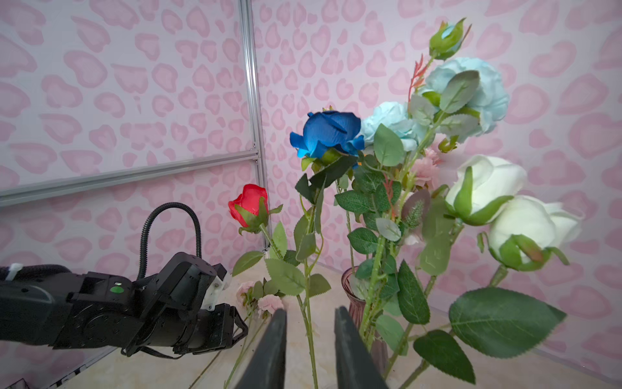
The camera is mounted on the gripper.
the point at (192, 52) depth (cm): 67.8
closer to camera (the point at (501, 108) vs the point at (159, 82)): point at (501, 108)
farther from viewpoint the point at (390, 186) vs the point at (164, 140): point at (164, 140)
